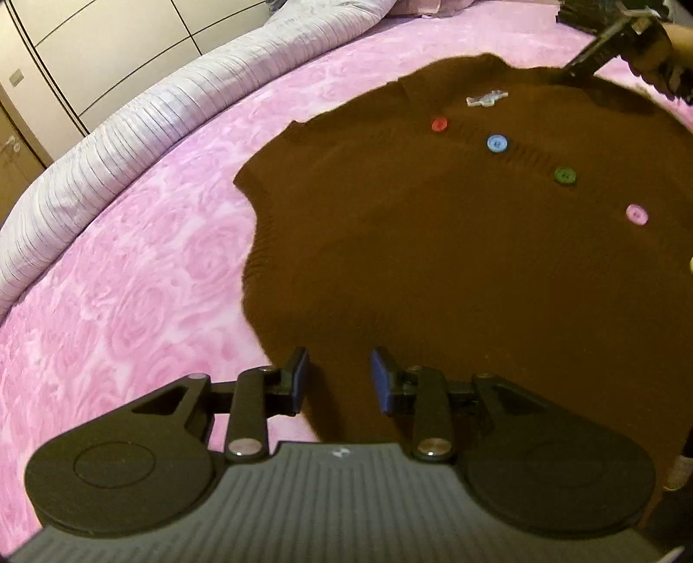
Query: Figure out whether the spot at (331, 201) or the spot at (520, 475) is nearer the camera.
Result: the spot at (520, 475)
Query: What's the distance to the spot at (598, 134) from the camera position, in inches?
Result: 7.6 in
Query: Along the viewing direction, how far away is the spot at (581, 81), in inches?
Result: 9.4 in
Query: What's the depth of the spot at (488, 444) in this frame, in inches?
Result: 2.4 in
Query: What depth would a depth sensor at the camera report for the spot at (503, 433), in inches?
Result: 2.6 in
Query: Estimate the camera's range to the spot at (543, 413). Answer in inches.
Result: 2.7 in
